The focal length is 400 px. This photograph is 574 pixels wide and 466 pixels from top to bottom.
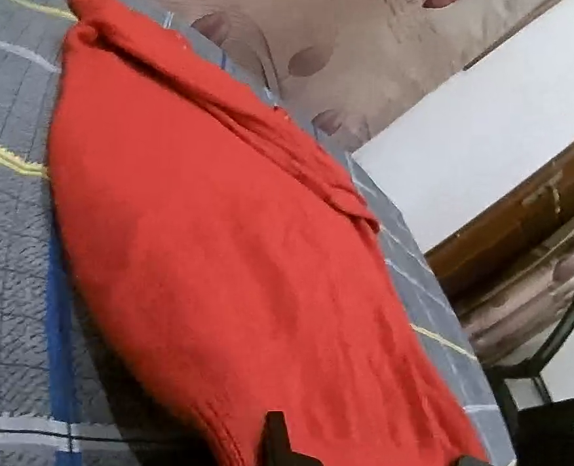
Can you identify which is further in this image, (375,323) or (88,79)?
(375,323)

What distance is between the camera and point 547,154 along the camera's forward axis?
3.242 feet

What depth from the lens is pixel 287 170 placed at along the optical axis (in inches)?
16.16

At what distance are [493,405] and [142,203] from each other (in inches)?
27.83

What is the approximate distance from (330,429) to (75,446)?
0.125 meters

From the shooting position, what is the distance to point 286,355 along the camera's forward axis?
18.8 centimetres

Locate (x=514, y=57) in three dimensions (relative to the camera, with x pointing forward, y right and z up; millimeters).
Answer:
(718, 492, 403)

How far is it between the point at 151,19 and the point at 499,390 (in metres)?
1.585

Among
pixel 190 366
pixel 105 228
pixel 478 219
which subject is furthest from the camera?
pixel 478 219

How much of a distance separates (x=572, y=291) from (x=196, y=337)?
170.3 cm

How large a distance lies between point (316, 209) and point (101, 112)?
23.1 cm

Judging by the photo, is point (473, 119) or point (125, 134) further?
point (473, 119)

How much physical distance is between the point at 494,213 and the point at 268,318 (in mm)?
1134

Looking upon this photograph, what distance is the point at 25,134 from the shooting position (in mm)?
156

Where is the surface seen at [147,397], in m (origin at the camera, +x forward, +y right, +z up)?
(0.122, -0.047, -0.055)

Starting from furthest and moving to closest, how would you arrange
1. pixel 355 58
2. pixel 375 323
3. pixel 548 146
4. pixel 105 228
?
pixel 548 146 > pixel 355 58 > pixel 375 323 > pixel 105 228

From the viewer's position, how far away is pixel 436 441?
0.242m

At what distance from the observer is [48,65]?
20.9 cm

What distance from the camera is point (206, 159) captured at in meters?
0.268

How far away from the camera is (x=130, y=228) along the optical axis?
152 millimetres

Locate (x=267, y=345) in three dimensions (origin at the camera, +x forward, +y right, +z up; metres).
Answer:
(0.178, -0.009, -0.051)

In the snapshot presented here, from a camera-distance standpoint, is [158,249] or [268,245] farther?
[268,245]

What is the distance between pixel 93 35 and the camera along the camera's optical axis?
0.260 metres
